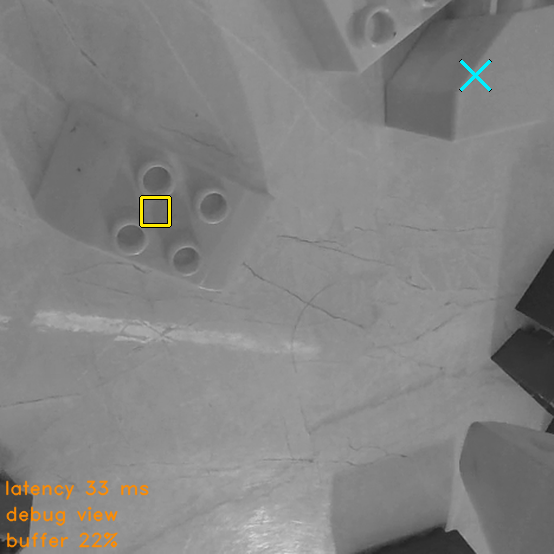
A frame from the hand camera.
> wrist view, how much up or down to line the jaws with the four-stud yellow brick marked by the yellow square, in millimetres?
33mm up
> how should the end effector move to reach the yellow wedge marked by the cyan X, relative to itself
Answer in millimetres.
63mm to the right, 66mm up, 58mm forward
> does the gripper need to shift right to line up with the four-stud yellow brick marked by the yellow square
no
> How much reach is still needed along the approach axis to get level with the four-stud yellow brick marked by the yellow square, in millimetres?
approx. 47mm
